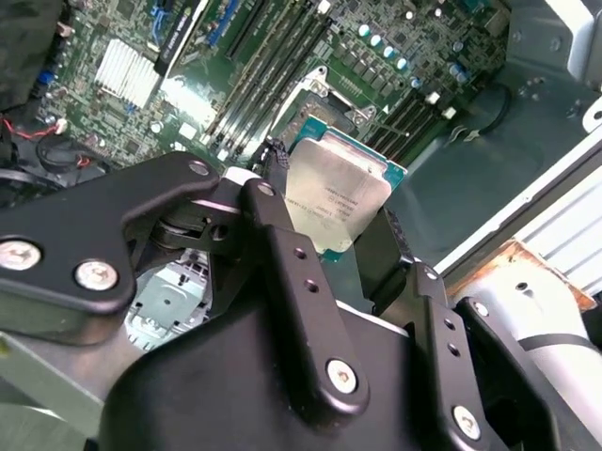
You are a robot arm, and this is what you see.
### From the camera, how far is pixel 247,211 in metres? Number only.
0.105

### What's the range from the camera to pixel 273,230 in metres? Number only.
0.093

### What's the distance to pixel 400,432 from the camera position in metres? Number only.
0.068

